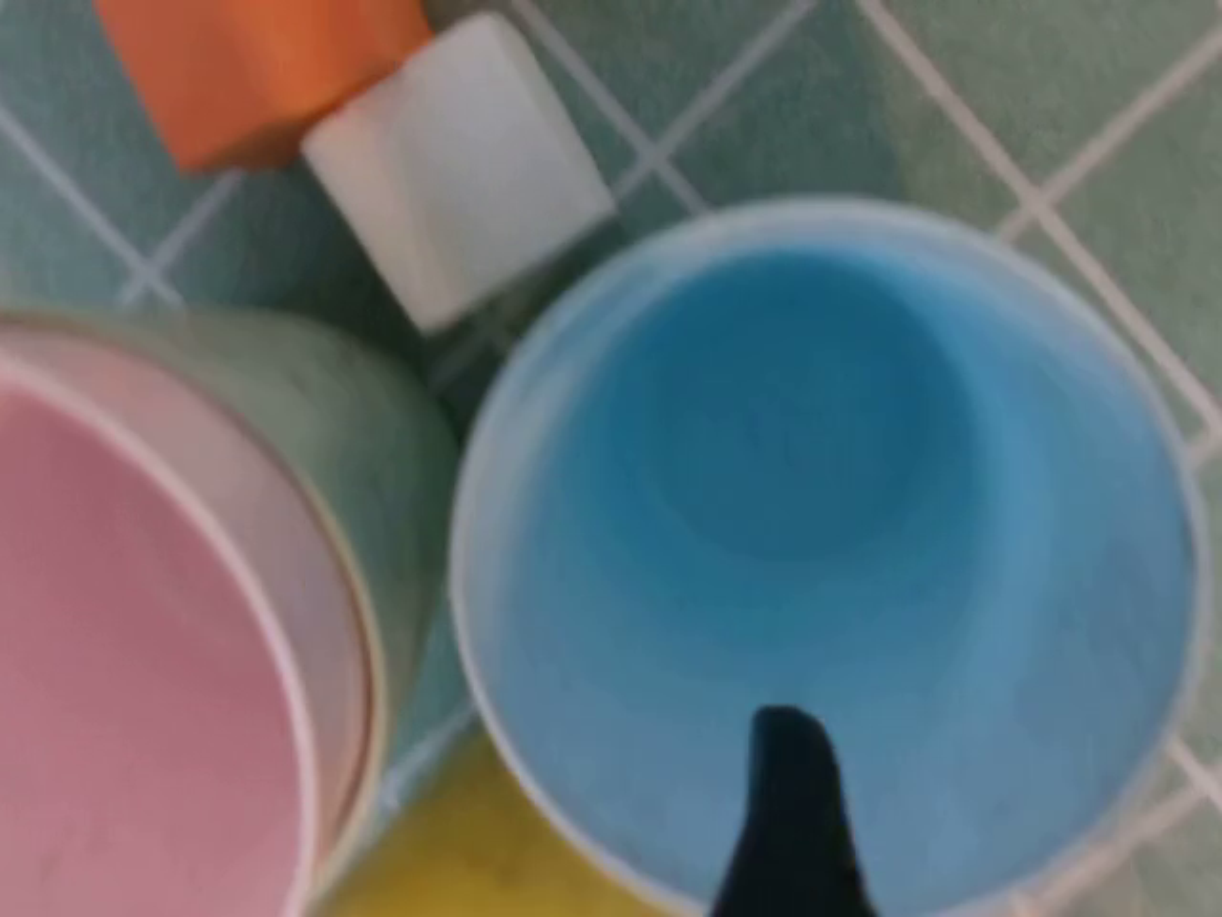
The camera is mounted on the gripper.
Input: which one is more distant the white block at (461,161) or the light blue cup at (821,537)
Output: light blue cup
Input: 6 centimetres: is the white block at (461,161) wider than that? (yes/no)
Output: No.
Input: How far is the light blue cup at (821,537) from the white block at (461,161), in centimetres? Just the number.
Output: 8.6
